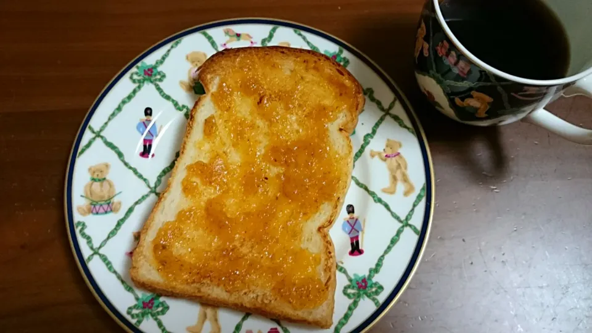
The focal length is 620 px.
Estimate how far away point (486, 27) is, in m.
0.321
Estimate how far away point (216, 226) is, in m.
0.318
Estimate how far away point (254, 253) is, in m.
0.316
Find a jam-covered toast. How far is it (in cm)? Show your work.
Position in the image: (256, 187)
Endpoints: (221, 306), (298, 49)
Apparent span = √((298 − 221)² + (306 − 49)²) = 268 px
Actual span ≈ 14.2 cm
Distance from the camera = focal length × actual span ÷ apparent span = 620 × 14.2 ÷ 268 = 32.9 cm
